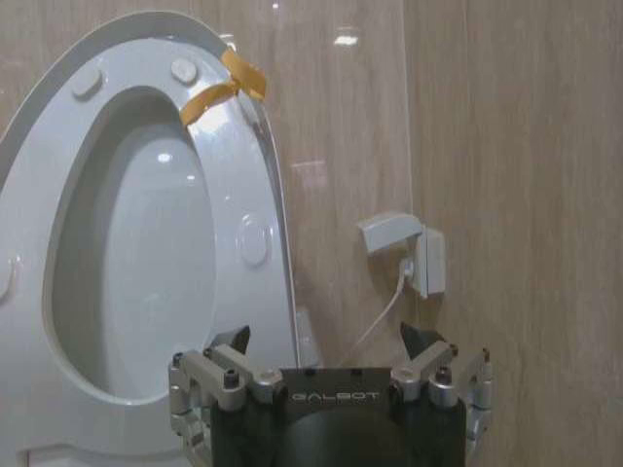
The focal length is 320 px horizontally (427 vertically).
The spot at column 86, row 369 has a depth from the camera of 367 mm.
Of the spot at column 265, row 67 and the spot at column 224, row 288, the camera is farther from the spot at column 265, row 67.
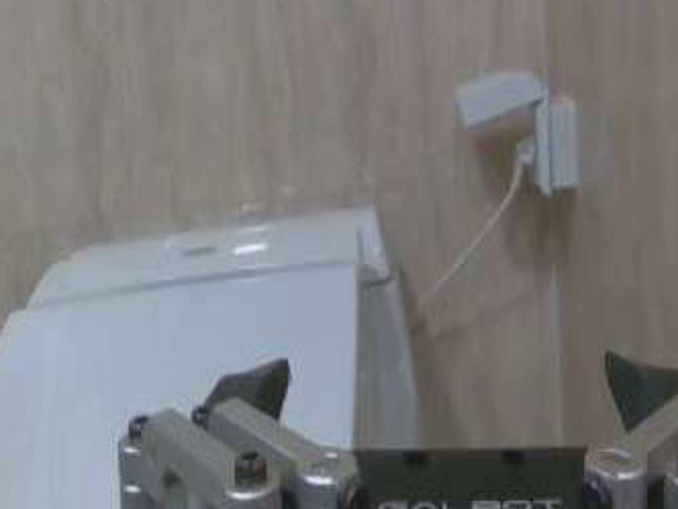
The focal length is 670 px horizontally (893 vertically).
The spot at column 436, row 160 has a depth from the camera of 1015 mm.
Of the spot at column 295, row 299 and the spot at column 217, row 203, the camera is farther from the spot at column 217, row 203.
